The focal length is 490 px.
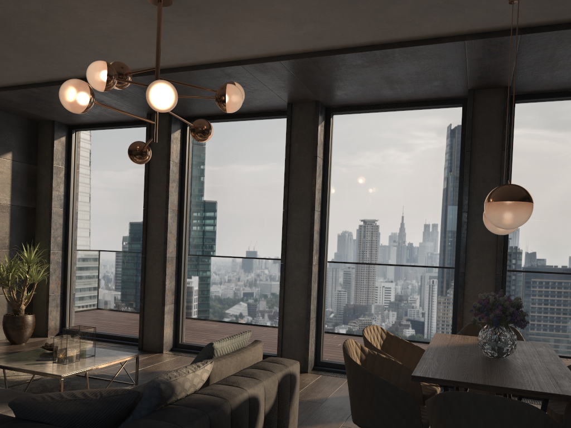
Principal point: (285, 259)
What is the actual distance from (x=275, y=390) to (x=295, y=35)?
107 inches

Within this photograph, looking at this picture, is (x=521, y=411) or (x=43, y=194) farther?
(x=43, y=194)

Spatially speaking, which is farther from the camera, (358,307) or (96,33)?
(358,307)

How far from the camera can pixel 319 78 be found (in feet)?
15.5

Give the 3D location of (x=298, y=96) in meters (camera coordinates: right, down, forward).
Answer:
(0.13, -1.75, 5.27)

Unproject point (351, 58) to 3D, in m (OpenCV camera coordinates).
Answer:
(0.56, -1.71, 4.19)

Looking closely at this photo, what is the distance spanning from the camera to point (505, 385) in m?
2.28

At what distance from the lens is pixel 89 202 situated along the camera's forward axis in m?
6.95

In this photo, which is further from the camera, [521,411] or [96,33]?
[96,33]

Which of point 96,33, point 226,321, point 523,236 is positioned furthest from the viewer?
point 226,321

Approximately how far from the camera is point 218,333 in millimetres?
6202

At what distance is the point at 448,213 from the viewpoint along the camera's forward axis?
519 cm

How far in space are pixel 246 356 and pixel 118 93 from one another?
368 cm

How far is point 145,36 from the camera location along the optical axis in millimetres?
4031

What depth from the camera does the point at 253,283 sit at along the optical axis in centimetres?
602

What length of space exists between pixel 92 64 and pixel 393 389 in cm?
267

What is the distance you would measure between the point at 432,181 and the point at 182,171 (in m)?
3.11

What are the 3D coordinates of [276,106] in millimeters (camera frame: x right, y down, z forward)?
(-100, -1763, 5673)

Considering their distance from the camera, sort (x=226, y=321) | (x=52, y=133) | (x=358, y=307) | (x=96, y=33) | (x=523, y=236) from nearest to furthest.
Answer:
(x=96, y=33) < (x=523, y=236) < (x=358, y=307) < (x=226, y=321) < (x=52, y=133)

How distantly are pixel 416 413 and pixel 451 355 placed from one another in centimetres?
52

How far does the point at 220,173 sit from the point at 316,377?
2.76 m

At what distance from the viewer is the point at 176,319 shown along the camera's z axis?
6.38 meters

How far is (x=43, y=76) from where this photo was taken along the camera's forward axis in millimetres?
5112
